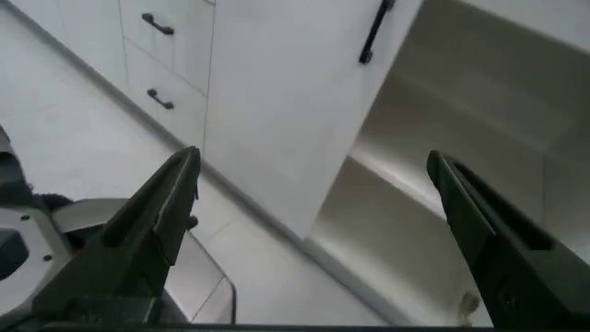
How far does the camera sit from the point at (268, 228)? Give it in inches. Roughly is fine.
Around 35 in
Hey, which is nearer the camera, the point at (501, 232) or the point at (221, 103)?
The point at (501, 232)
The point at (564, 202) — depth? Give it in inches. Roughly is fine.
Around 21 in
